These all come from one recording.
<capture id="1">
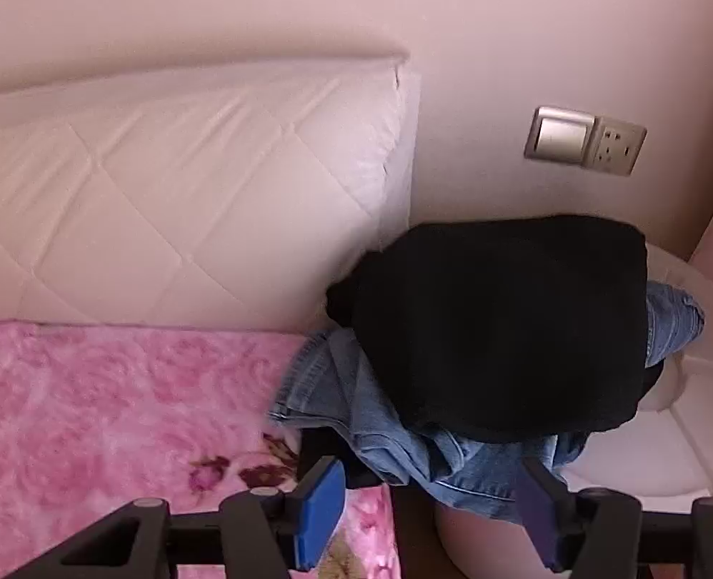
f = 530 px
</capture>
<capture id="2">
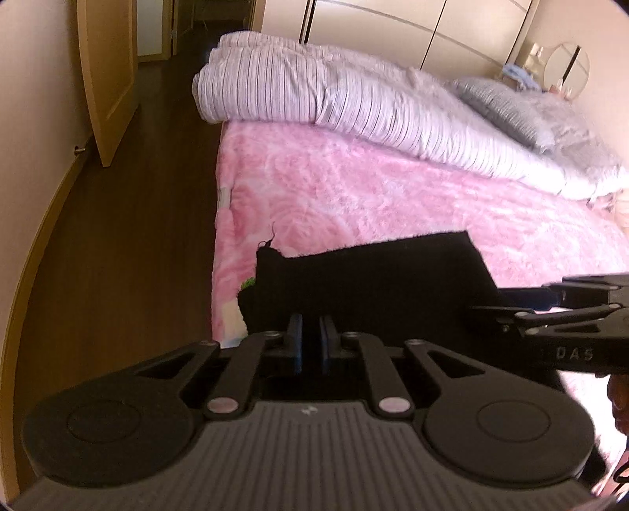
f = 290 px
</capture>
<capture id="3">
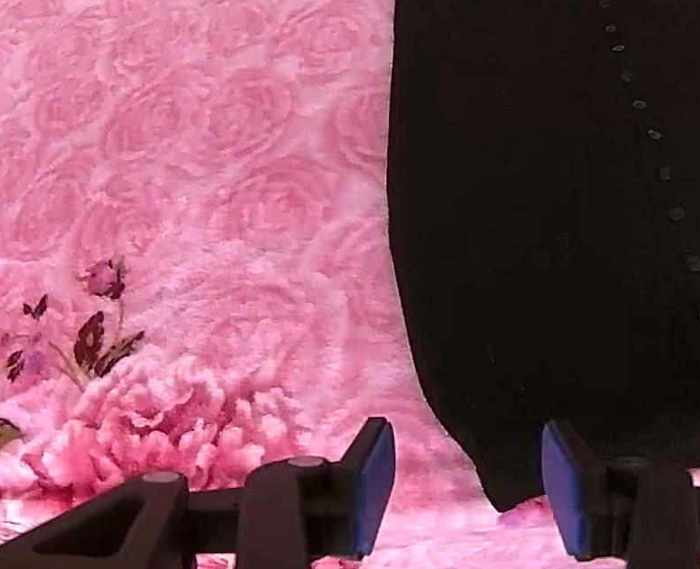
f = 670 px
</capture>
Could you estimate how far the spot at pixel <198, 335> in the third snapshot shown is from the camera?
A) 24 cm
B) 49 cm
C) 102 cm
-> B
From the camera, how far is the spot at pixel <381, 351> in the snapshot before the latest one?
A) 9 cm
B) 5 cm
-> A
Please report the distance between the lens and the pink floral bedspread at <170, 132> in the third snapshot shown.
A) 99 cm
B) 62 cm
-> B
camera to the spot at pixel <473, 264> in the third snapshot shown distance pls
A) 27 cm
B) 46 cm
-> B
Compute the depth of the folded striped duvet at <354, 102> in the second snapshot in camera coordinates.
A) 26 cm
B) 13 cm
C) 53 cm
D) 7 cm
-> C
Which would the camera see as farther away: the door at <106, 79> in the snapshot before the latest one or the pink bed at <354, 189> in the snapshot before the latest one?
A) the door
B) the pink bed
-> A
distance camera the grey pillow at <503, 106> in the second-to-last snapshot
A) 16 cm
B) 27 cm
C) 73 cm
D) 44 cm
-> C
